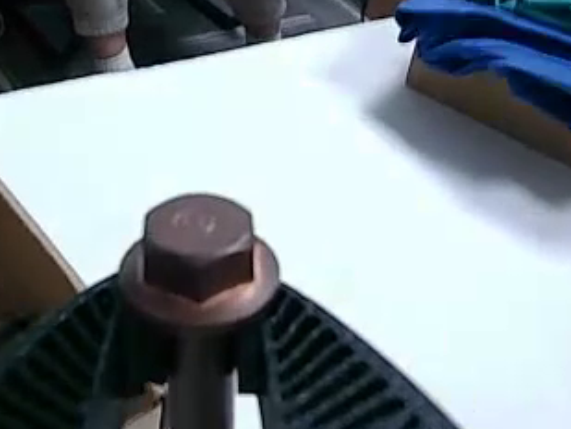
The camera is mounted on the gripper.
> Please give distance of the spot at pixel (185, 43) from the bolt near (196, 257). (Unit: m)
1.552
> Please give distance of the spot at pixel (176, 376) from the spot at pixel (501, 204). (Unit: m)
0.332
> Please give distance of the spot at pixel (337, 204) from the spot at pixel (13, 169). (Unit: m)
0.149
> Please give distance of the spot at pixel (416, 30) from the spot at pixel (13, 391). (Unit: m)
0.377
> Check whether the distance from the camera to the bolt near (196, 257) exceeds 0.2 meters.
no
